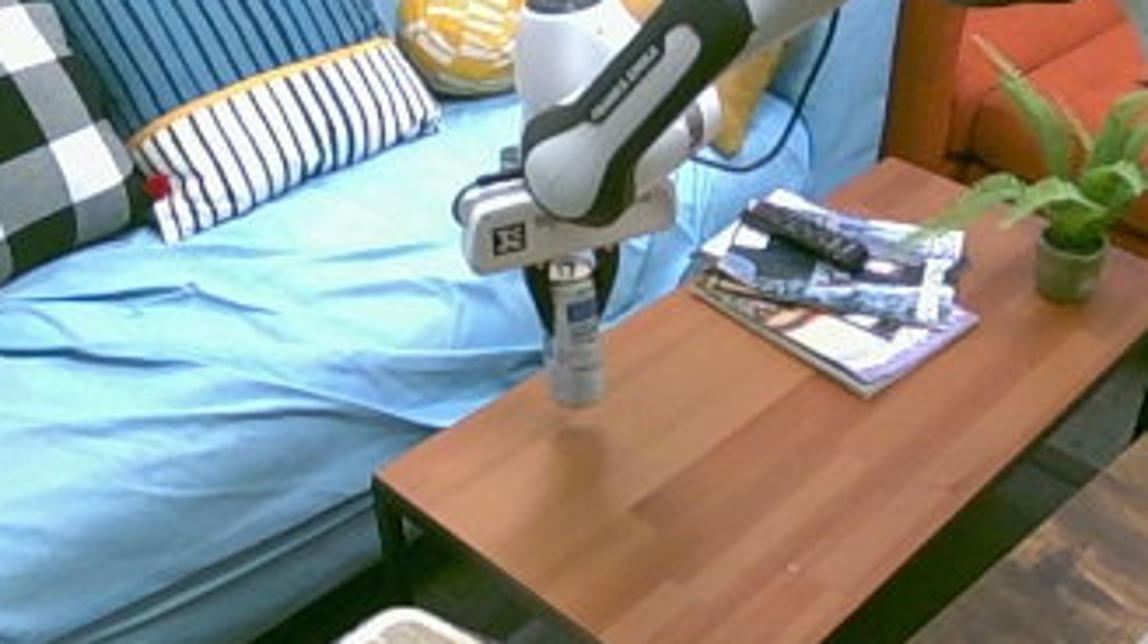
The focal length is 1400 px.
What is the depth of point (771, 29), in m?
0.923
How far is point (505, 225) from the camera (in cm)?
120.6
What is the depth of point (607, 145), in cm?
100.3
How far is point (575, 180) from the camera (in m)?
1.024
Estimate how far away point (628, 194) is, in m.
1.026
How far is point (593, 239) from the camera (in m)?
1.252
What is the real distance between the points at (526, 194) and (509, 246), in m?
0.052
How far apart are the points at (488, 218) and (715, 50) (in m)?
0.332
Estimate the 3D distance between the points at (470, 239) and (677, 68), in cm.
32.3
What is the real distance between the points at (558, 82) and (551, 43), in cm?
3.3
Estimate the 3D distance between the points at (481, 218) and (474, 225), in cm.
0.9
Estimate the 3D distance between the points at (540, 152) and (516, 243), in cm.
19.7
